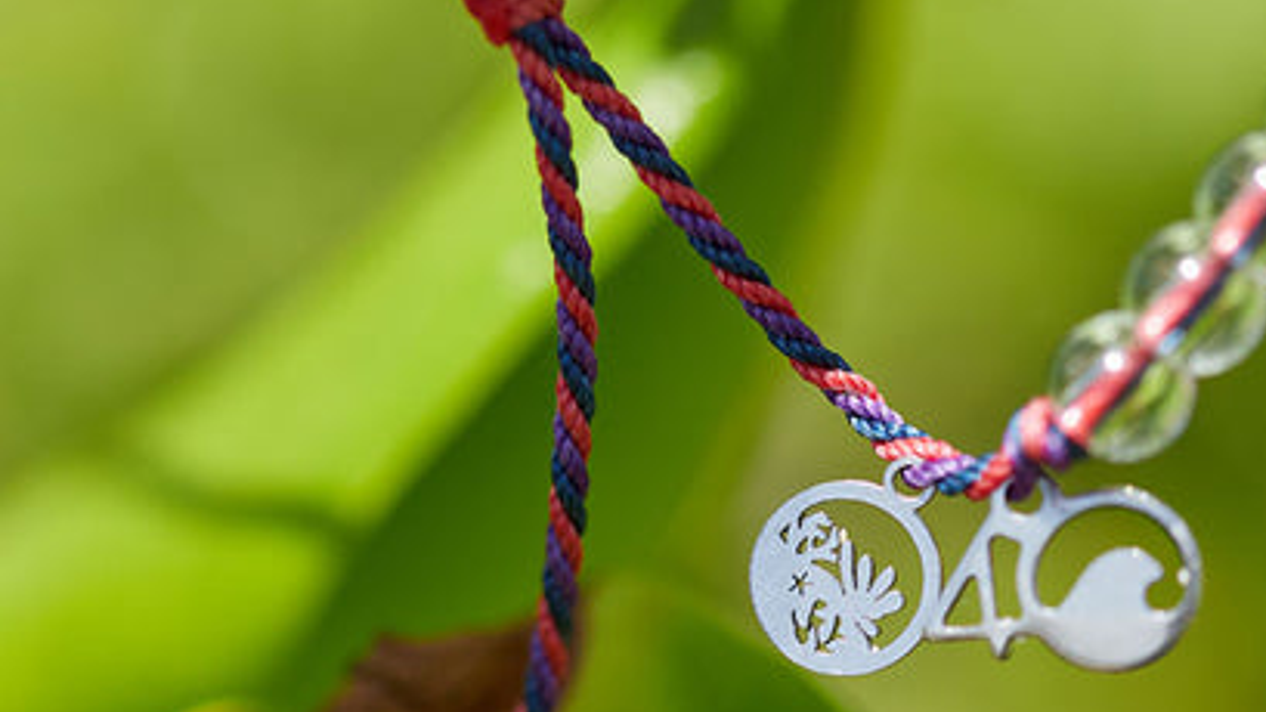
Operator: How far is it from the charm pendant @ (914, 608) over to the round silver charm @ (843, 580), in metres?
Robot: 0.012 metres
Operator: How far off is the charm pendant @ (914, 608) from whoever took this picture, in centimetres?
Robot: 16.2 centimetres
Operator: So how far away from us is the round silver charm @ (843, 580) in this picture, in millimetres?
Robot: 150 millimetres
